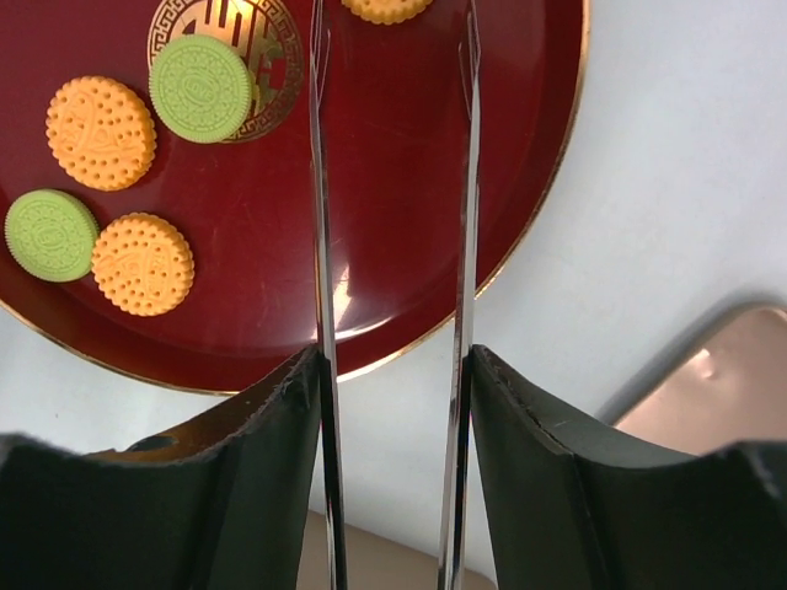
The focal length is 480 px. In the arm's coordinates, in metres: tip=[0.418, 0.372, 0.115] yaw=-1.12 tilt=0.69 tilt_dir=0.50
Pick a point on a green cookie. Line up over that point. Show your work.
Green cookie: pixel (51, 228)
Going straight down, the gripper lands at: (405, 298)
Error right in the picture ≈ -0.167 m
Error up in the picture ≈ 0.035 m
Picture right, in the arm's axes = (cos(yaw), sin(yaw)) = (cos(-1.12), sin(-1.12)) = (0.436, -0.900)
Picture up, in the arm's axes = (-sin(yaw), cos(yaw)) = (0.900, 0.436)
Move = error right × picture right + error up × picture up = -0.167 × (0.436, -0.900) + 0.035 × (0.900, 0.436) = (-0.041, 0.166) m
Goal = tip + move = (0.418, 0.372) + (-0.041, 0.166) = (0.377, 0.538) m
Length of the move = √((-0.041)² + 0.166²) = 0.171 m
Already lined up (within 0.02 m)? 0.171 ≥ 0.02, so no
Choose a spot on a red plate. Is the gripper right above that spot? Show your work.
Red plate: pixel (236, 196)
Going straight down, the gripper lands at: (405, 298)
Error right in the picture ≈ -0.079 m
Error up in the picture ≈ 0.050 m
Picture right, in the arm's axes = (cos(yaw), sin(yaw)) = (cos(-1.12), sin(-1.12)) = (0.436, -0.900)
Picture up, in the arm's axes = (-sin(yaw), cos(yaw)) = (0.900, 0.436)
Move = error right × picture right + error up × picture up = -0.079 × (0.436, -0.900) + 0.050 × (0.900, 0.436) = (0.011, 0.093) m
Goal = tip + move = (0.418, 0.372) + (0.011, 0.093) = (0.429, 0.465) m
Length of the move = √(0.011² + 0.093²) = 0.094 m
Lined up (within 0.02 m)? 0.094 ≥ 0.02, so no
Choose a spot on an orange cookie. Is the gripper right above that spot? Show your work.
Orange cookie: pixel (100, 123)
Going straight down, the gripper lands at: (405, 298)
Error right in the picture ≈ -0.134 m
Error up in the picture ≈ 0.081 m
Picture right, in the arm's axes = (cos(yaw), sin(yaw)) = (cos(-1.12), sin(-1.12)) = (0.436, -0.900)
Picture up, in the arm's axes = (-sin(yaw), cos(yaw)) = (0.900, 0.436)
Move = error right × picture right + error up × picture up = -0.134 × (0.436, -0.900) + 0.081 × (0.900, 0.436) = (0.014, 0.156) m
Goal = tip + move = (0.418, 0.372) + (0.014, 0.156) = (0.432, 0.528) m
Length of the move = √(0.014² + 0.156²) = 0.157 m
Lined up (within 0.02 m)? 0.157 ≥ 0.02, so no
